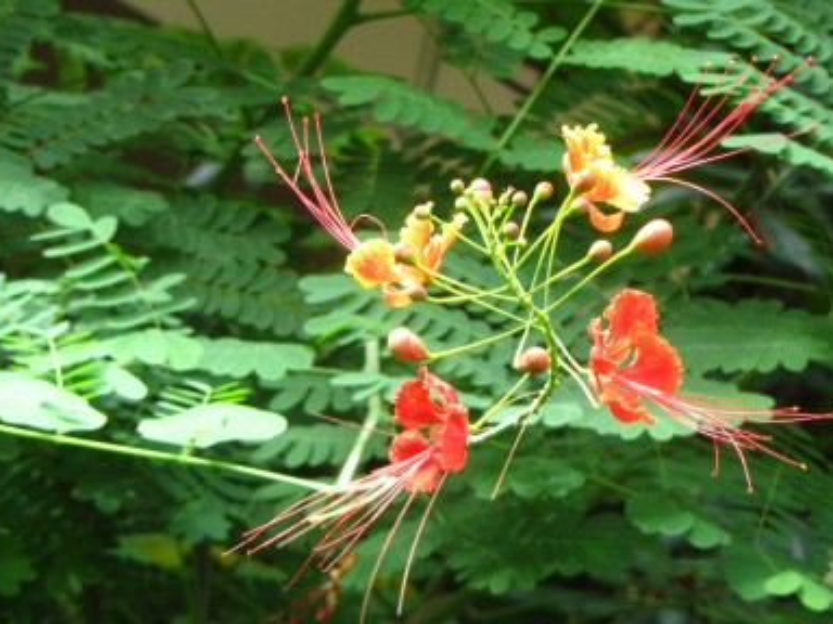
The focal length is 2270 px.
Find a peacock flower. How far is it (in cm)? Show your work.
Pixel: (660, 380)
Edges: (588, 332), (803, 464)
Size in the image = √((803 - 588)² + (464 - 332)²) = 252 px
True size ≈ 5.4 cm
Distance = focal length · true size / size in the image = 2270 · 5.4 / 252 = 48.6 cm
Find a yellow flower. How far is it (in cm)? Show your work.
Pixel: (404, 258)
Edges: (361, 284), (467, 217)
Size in the image = √((467 - 361)² + (284 - 217)²) = 125 px
True size ≈ 2.7 cm
Distance = focal length · true size / size in the image = 2270 · 2.7 / 125 = 49.0 cm
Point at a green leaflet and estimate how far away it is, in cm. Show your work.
Pixel: (213, 425)
Edges: (137, 430), (285, 421)
Size in the image = √((285 - 137)² + (430 - 421)²) = 148 px
True size ≈ 3.6 cm
Distance = focal length · true size / size in the image = 2270 · 3.6 / 148 = 55.2 cm
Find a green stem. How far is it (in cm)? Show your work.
Pixel: (367, 419)
Edges: (345, 484), (378, 341)
Size in the image = √((378 - 345)² + (484 - 341)²) = 147 px
True size ≈ 4.2 cm
Distance = focal length · true size / size in the image = 2270 · 4.2 / 147 = 64.9 cm
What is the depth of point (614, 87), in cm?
73.9
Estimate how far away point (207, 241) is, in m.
0.696
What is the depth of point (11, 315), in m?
0.618
